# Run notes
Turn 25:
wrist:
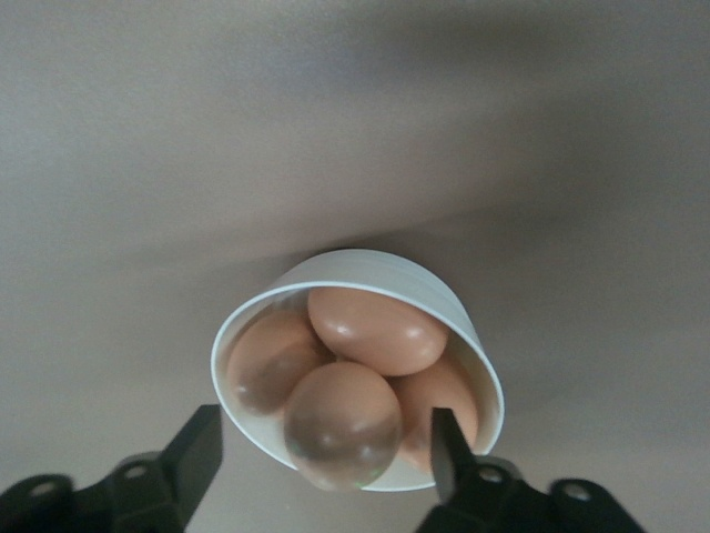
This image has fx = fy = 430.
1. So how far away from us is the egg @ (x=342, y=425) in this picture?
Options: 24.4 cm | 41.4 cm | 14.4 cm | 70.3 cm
14.4 cm
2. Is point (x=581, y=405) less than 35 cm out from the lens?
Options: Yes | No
Yes
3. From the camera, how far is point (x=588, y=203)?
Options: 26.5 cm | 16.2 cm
16.2 cm
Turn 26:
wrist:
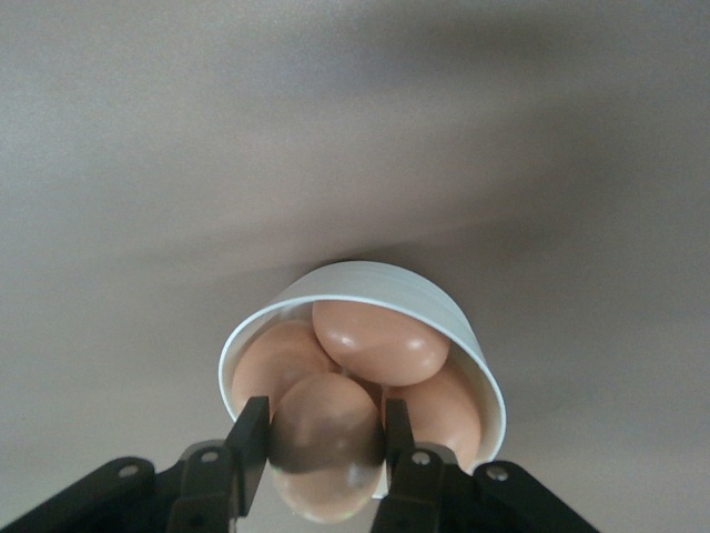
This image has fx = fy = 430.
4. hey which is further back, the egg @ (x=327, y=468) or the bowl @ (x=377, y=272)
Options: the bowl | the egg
the bowl
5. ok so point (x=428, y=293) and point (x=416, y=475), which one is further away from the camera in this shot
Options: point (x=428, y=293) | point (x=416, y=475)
point (x=428, y=293)
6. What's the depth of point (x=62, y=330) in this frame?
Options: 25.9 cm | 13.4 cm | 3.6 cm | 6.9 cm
25.9 cm
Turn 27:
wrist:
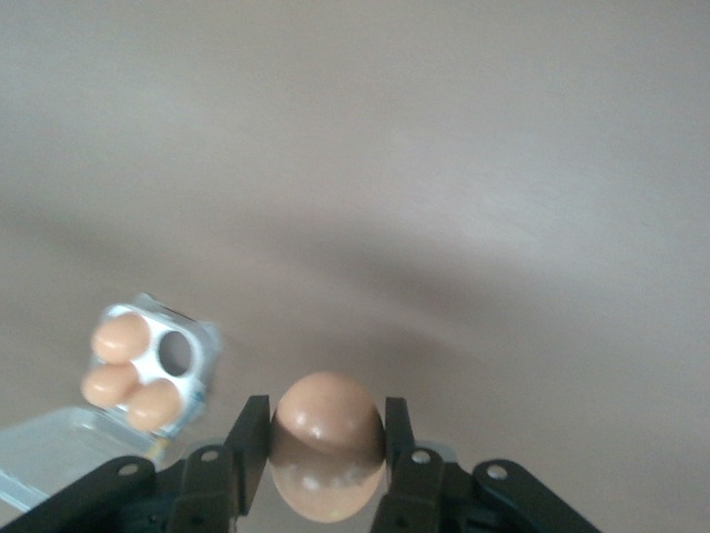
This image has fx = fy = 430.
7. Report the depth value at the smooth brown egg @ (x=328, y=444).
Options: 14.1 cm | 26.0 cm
14.1 cm
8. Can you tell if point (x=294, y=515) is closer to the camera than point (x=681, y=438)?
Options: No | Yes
No
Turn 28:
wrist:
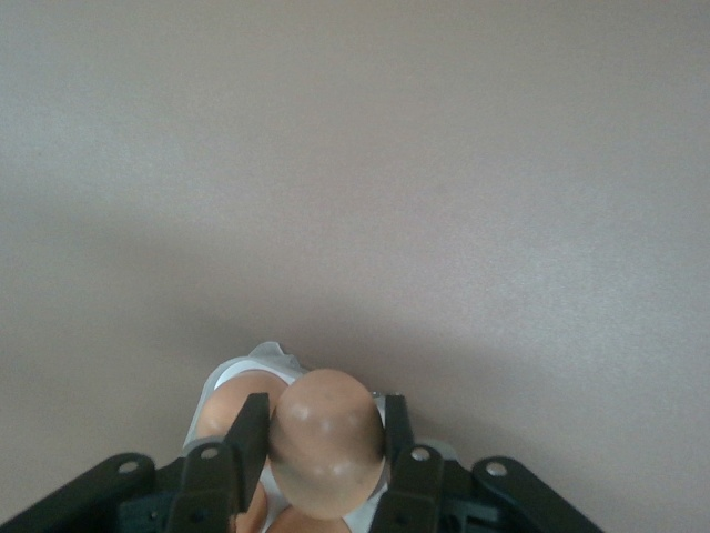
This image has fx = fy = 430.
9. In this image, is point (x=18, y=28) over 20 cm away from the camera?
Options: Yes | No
Yes
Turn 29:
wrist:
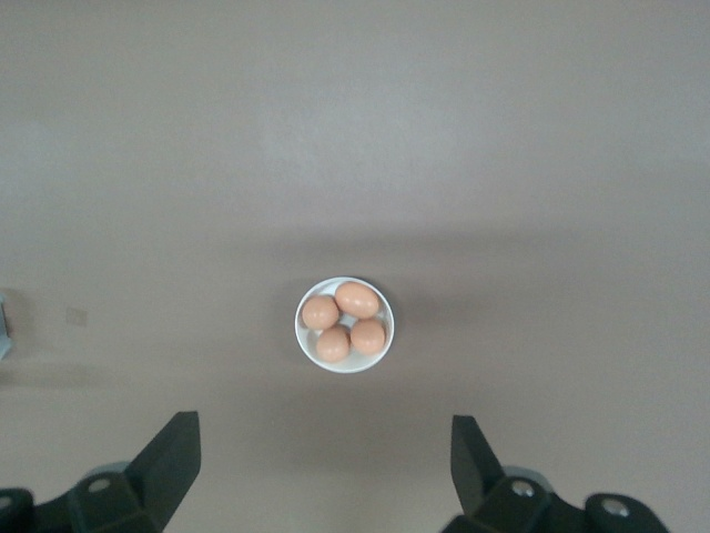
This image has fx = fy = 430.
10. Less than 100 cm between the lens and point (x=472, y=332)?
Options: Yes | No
Yes
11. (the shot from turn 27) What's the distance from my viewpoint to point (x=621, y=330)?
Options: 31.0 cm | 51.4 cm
31.0 cm
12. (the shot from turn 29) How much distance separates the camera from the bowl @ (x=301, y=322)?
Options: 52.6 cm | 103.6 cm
52.6 cm
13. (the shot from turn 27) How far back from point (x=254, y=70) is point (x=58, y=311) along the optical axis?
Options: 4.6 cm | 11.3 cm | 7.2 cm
7.2 cm
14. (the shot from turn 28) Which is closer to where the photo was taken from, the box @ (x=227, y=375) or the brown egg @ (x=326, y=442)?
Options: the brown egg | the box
the brown egg
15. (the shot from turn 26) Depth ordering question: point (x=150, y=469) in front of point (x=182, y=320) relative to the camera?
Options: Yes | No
Yes
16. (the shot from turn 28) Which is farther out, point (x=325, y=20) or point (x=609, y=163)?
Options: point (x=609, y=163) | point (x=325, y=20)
point (x=325, y=20)
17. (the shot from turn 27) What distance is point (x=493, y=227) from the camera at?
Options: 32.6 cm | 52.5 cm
32.6 cm
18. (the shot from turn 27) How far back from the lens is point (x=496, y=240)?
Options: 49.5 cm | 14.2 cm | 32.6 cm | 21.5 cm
32.6 cm
